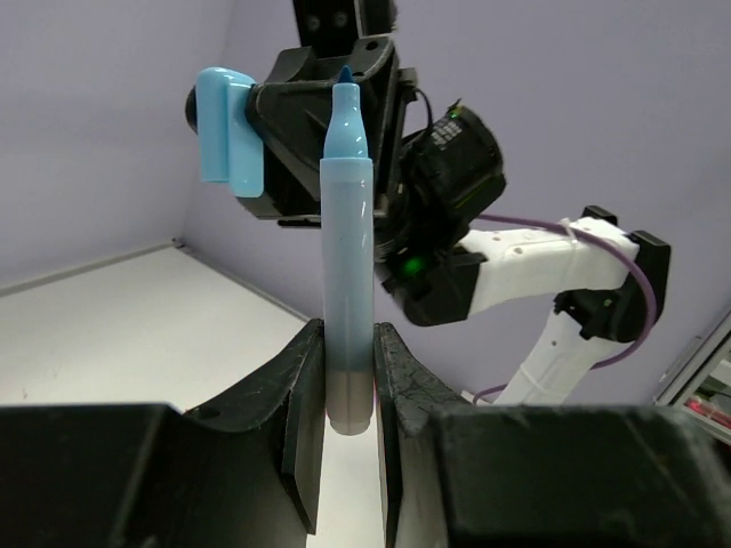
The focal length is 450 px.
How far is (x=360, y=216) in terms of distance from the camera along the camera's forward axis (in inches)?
4.58

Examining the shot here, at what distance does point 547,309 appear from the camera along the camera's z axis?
80.7 centimetres

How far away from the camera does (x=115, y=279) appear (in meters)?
0.808

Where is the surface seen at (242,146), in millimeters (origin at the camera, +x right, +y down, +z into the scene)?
(-43, -46, 152)

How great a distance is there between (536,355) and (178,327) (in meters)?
0.572

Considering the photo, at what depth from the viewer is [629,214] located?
0.720m

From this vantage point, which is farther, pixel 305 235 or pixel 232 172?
pixel 305 235

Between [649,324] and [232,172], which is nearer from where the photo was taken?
[232,172]

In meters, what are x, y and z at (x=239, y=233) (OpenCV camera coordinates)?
(-0.289, -0.105, 0.995)

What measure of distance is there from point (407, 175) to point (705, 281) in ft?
2.161

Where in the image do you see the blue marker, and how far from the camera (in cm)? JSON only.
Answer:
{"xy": [346, 274], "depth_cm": 11.9}

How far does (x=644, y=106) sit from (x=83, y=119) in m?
0.867

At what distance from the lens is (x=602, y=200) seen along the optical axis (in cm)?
72.9

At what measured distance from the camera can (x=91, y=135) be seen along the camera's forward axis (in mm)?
717

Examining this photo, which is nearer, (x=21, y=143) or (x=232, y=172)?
(x=232, y=172)

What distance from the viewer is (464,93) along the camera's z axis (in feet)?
2.483

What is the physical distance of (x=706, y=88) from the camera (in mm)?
644

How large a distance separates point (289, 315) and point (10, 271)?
471 millimetres
